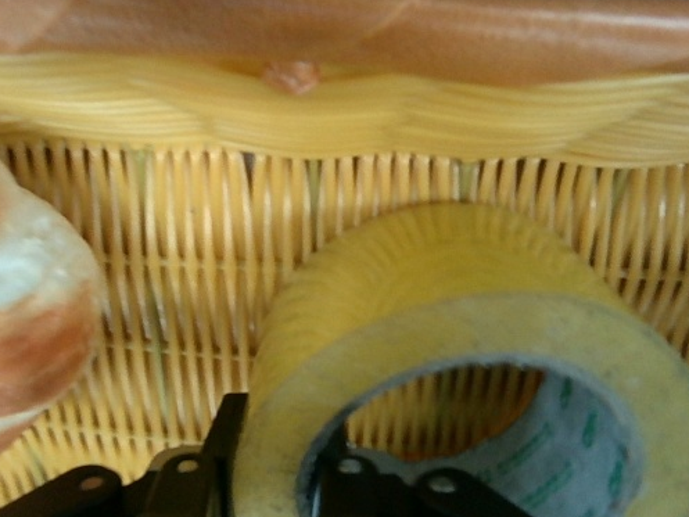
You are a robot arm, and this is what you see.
[request] I want to know how far point (526, 176) is from the camera. [m]
[reply] 0.149 m.
[request] From where this photo was taken, how far away is the tape located at (477, 379) (m)?
[reply] 0.179 m.
[request] I wonder if point (380, 427) is further away from the camera than point (535, 32).
[reply] Yep.
[request] how far away is point (444, 513) from the camera in this shot
[m]
[reply] 0.106 m.
